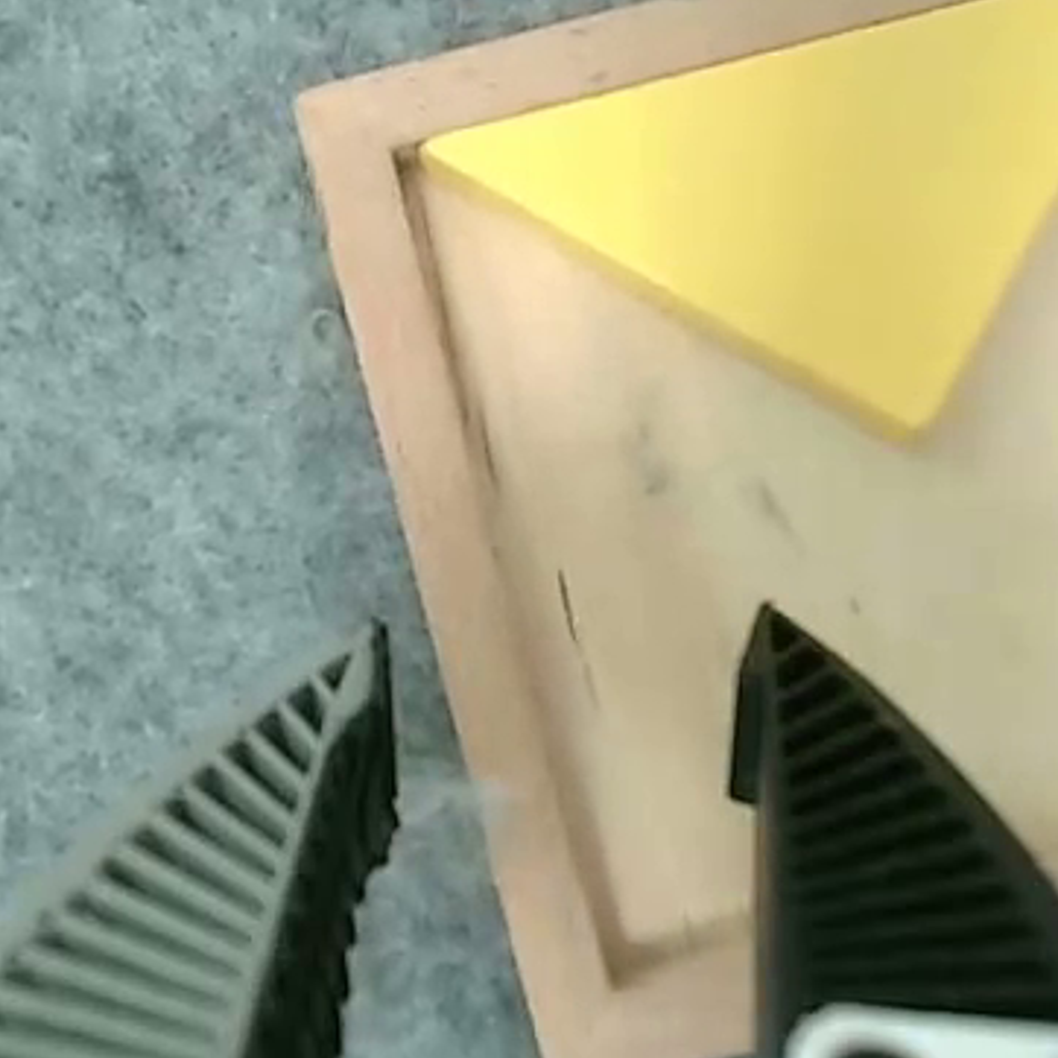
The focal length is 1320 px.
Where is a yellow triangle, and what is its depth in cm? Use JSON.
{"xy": [834, 200], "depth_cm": 15.7}
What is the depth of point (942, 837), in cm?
9.6
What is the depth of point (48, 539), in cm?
16.2
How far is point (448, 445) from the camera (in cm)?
16.0
